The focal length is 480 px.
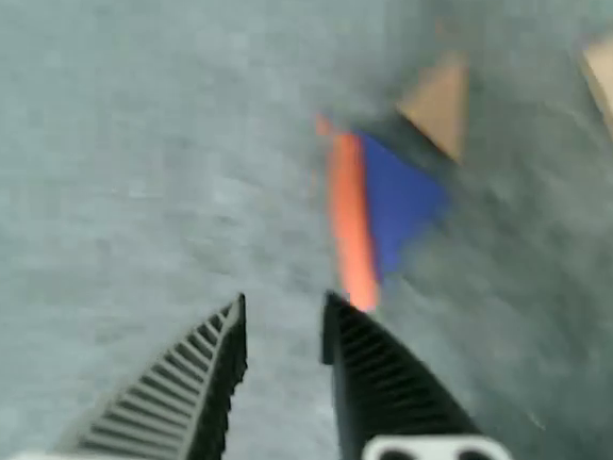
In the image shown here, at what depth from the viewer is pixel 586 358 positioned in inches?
7.83

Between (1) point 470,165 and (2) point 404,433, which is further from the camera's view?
(1) point 470,165

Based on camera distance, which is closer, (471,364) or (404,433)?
(404,433)

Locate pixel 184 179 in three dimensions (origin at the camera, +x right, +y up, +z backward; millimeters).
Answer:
(-56, 23, -222)

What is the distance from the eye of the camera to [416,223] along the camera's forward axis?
19.2cm

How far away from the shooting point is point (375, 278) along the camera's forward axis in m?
0.193

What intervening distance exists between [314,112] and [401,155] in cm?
4.2

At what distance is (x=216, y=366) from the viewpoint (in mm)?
99

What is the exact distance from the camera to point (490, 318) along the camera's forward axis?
19.9 centimetres

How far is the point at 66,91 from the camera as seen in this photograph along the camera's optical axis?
237 mm

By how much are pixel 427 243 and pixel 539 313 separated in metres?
0.053

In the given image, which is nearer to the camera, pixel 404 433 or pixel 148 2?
pixel 404 433

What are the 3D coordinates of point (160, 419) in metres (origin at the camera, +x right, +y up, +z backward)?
(-0.026, -0.033, -0.084)

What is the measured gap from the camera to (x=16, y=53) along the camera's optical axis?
9.54 inches

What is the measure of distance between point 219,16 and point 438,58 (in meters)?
0.099

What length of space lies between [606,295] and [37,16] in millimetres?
288

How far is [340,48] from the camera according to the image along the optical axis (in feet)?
0.671

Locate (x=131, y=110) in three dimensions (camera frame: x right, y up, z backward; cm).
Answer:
(-8.3, 5.7, -22.8)

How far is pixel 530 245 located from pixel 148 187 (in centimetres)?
16.7

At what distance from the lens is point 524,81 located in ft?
0.622

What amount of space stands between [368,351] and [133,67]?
0.188 metres
